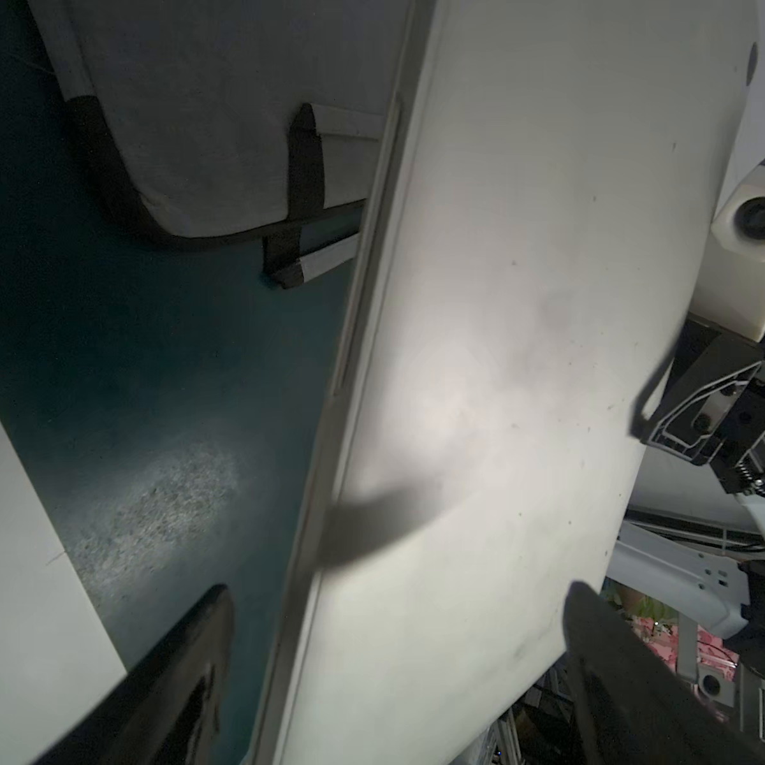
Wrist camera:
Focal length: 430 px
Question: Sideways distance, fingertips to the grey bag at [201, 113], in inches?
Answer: Left 4.4 in

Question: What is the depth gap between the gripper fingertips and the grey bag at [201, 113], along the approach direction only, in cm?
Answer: 22.0 cm

